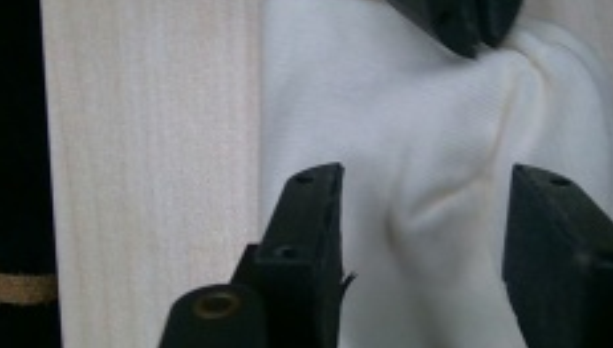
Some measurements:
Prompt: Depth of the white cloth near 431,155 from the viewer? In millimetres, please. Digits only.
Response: 102

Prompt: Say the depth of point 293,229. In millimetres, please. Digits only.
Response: 72

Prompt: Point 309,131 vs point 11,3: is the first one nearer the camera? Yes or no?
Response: Yes.

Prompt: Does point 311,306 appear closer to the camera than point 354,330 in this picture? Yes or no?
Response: Yes.

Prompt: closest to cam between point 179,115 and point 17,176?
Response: point 179,115

